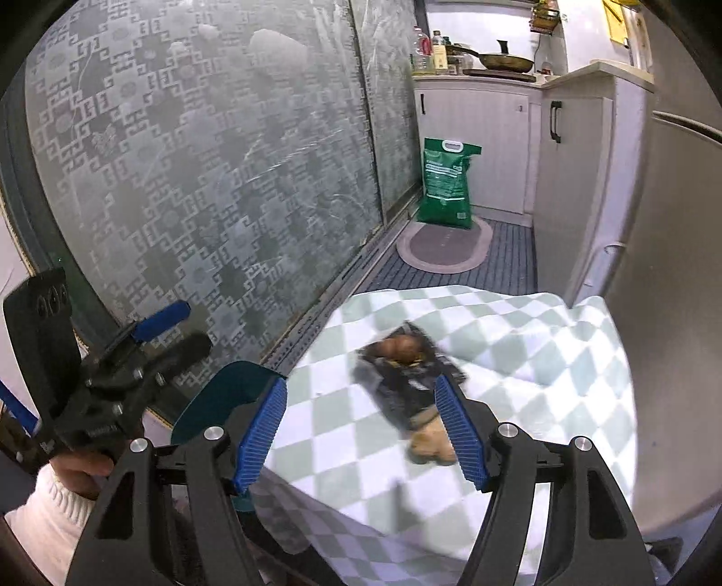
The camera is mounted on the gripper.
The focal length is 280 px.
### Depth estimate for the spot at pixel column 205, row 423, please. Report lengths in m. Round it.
0.41

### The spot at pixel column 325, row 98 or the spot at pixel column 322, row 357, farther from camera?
spot at pixel column 325, row 98

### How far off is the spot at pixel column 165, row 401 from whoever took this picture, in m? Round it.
0.39

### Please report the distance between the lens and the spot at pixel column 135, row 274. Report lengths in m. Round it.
0.32

